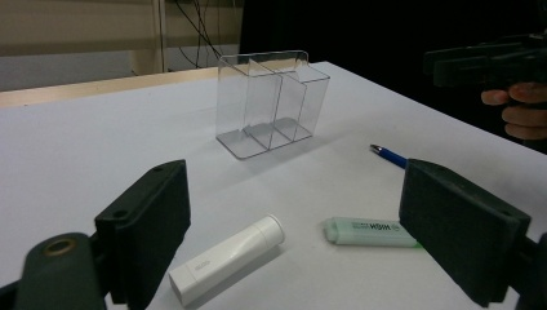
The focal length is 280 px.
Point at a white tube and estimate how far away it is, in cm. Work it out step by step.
Location: (194, 277)
Opposite edges: (175, 290), (281, 229)
Apparent span = √((281 - 175)² + (290 - 229)²) = 122 px
Real span ≈ 8.7 cm
Distance from the camera = focal length · real span / apparent span = 280 · 8.7 / 122 = 20.0 cm
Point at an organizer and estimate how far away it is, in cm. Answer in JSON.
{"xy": [272, 88], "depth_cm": 29.0}
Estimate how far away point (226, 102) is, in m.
0.308
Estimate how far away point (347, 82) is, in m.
0.608
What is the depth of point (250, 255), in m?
0.209
